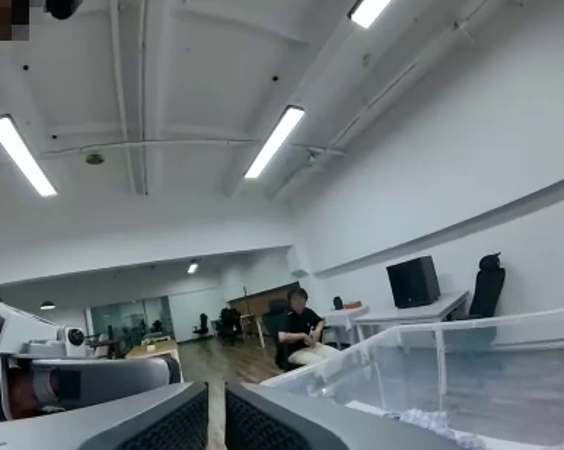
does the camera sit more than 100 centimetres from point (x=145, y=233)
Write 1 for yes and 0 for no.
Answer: 1
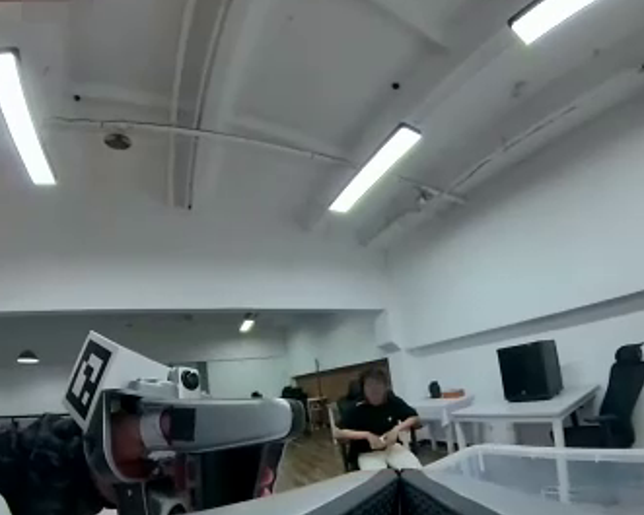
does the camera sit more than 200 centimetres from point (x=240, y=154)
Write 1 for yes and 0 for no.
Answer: 1
